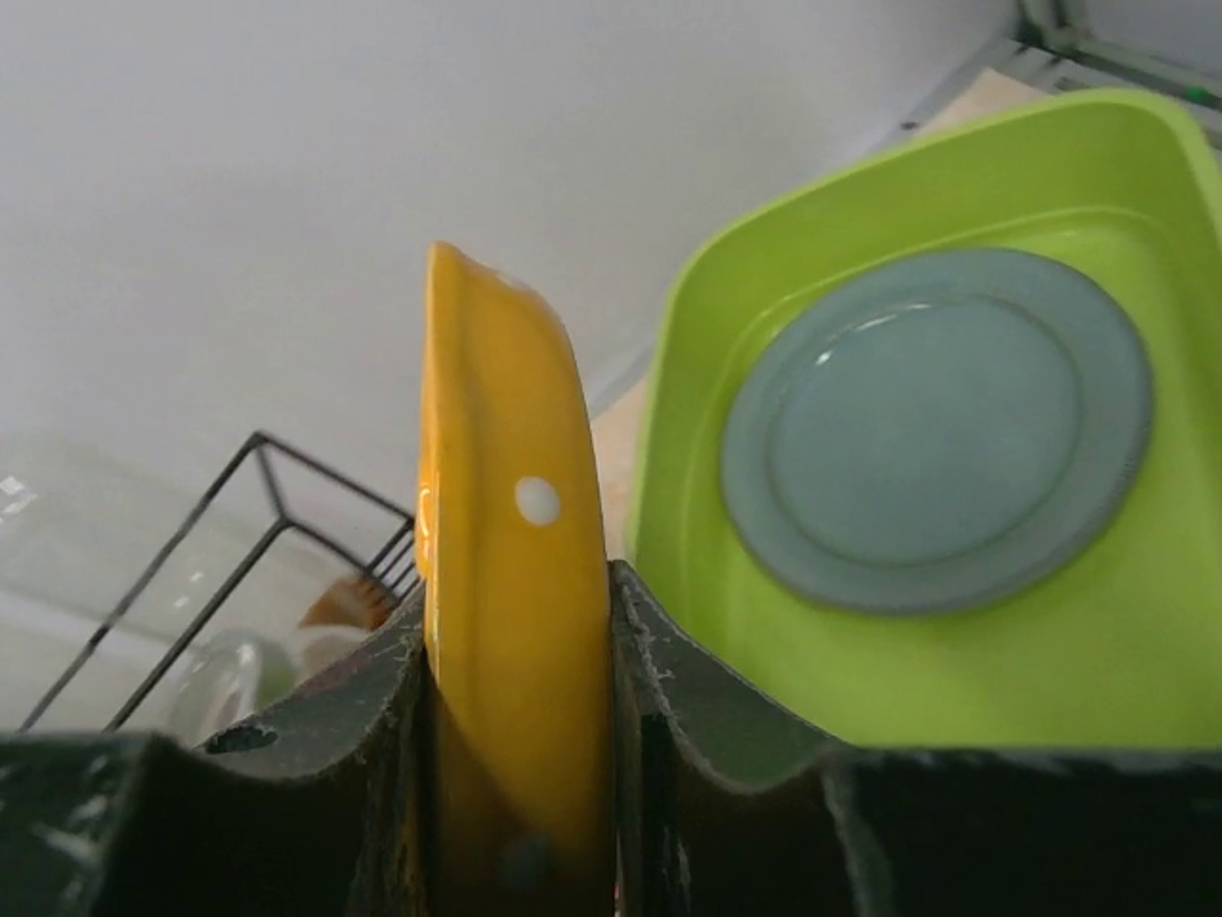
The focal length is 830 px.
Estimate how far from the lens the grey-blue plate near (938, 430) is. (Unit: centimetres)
~43.9 centimetres
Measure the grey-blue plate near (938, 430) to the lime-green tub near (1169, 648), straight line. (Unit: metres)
~0.147 metres
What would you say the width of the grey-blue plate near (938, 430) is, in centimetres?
~21.5 centimetres
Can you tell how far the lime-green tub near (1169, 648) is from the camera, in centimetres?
~33.9 centimetres
